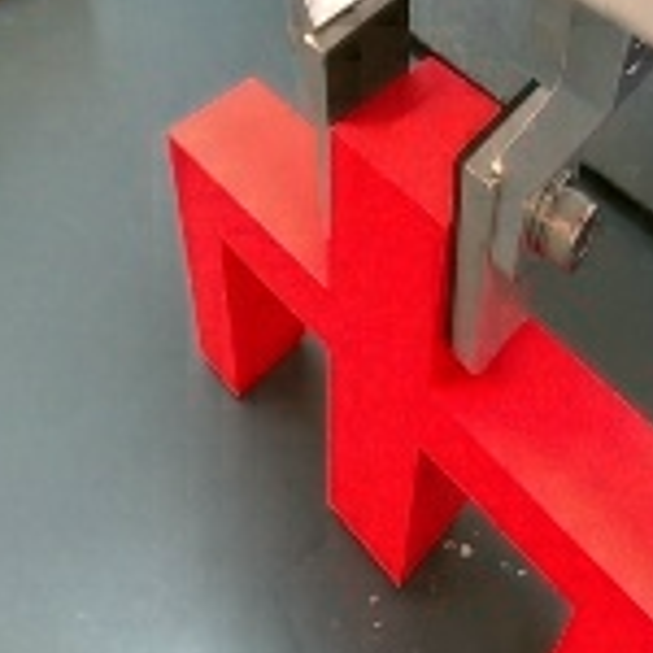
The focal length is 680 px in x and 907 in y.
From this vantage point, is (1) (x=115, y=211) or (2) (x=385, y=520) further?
(1) (x=115, y=211)

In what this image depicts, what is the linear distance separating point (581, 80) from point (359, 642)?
13.0cm

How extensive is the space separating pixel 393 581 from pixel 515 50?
19.1 cm

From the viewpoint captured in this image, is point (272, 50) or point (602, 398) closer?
point (602, 398)

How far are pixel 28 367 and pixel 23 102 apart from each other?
4.43 inches

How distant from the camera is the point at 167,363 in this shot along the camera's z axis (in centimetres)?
23.7

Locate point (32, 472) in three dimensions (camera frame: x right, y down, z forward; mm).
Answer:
(-90, 34, 215)

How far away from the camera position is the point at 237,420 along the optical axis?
22.5cm

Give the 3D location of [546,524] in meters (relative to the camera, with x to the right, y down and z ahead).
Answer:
(0.044, 0.030, 0.132)

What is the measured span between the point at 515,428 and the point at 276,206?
0.075 metres

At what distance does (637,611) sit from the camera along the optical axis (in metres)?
0.119

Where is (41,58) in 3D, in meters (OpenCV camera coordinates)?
(-0.127, -0.089, 0.323)

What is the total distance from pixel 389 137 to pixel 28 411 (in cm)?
15.0

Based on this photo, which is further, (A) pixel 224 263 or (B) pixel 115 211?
(B) pixel 115 211

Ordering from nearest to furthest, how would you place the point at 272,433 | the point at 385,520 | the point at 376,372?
the point at 376,372
the point at 385,520
the point at 272,433

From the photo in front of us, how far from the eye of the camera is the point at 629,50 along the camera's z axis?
0.098 meters

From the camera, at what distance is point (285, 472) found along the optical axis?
0.215 metres

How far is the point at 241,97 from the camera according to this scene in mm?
202

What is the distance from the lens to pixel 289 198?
0.587 feet

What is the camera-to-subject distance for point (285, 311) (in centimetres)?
22.7

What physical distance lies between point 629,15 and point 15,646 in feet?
0.615

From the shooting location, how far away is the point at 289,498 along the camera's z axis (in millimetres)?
211

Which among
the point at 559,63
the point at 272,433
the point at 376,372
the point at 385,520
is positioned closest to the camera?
the point at 559,63
